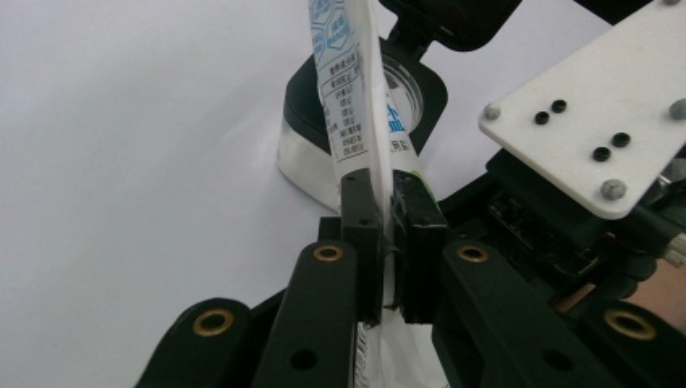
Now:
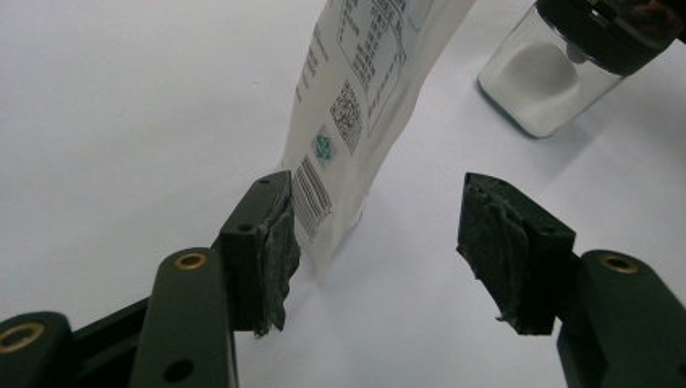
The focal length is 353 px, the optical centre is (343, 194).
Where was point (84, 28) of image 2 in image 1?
out of view
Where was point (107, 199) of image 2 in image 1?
out of view
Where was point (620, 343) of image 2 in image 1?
on the gripper
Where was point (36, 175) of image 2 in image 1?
out of view
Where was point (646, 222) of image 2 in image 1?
hidden
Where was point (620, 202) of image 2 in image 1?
hidden
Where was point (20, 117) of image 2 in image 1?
out of view
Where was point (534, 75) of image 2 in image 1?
[314, 170]
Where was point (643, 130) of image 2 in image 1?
[480, 131]
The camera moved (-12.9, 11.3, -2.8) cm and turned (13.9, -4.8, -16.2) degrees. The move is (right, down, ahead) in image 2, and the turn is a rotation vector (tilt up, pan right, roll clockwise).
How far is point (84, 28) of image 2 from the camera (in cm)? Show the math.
Same point in image 1: out of view, so can't triangulate
Depth by eye ≈ 19.6 cm
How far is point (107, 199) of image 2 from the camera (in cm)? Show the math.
Same point in image 1: out of view, so can't triangulate
Depth by eye ≈ 15.2 cm
